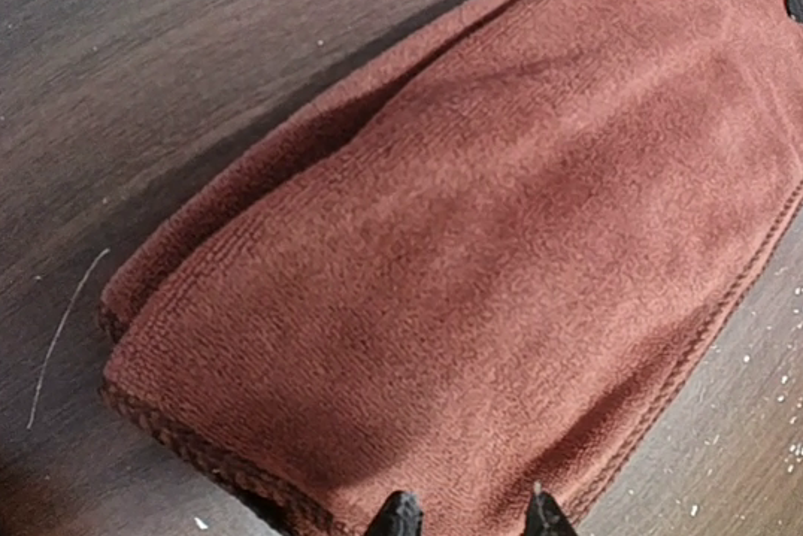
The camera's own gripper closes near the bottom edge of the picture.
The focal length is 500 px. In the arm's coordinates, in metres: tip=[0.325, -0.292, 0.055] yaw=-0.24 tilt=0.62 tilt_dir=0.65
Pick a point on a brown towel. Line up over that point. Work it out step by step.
Brown towel: pixel (447, 291)
Going straight down, the gripper lands at: (423, 467)
Error right in the picture ≈ 0.007 m
Error up in the picture ≈ 0.045 m
Picture right, in the arm's axes = (cos(yaw), sin(yaw)) = (cos(-0.24), sin(-0.24)) = (0.971, -0.238)
Picture up, in the arm's axes = (-sin(yaw), cos(yaw)) = (0.238, 0.971)
Move = error right × picture right + error up × picture up = 0.007 × (0.971, -0.238) + 0.045 × (0.238, 0.971) = (0.018, 0.042) m
Target = tip + move = (0.325, -0.292) + (0.018, 0.042) = (0.343, -0.250) m
Distance to move = √(0.018² + 0.042²) = 0.046 m
Lined up before the move (within 0.02 m)? 0.046 ≥ 0.02, so no
